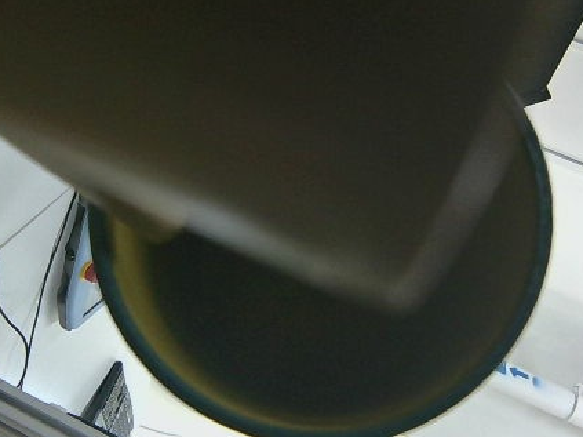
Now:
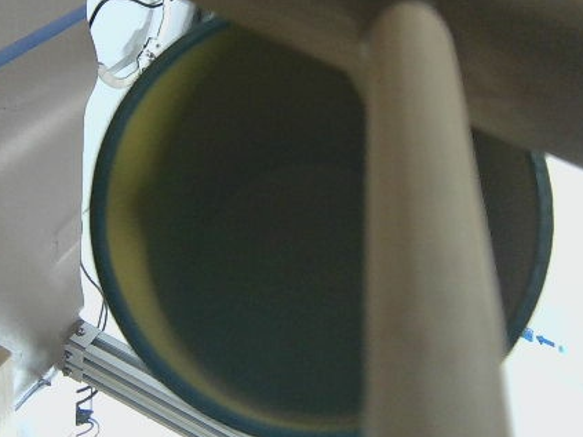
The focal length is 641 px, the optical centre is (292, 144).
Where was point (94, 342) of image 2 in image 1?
out of view
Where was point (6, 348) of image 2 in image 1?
out of view
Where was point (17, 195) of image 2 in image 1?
out of view
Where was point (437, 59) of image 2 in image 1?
moved
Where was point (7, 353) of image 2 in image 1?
out of view
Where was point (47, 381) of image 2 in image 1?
out of view
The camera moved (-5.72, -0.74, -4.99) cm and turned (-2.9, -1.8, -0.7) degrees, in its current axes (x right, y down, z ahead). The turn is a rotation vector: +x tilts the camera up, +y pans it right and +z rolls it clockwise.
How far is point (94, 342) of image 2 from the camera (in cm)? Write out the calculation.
Same point in image 1: out of view, so can't triangulate
Estimated depth ~ 66.6 cm
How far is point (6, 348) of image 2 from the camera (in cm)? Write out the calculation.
Same point in image 1: out of view, so can't triangulate
Estimated depth ~ 53.1 cm
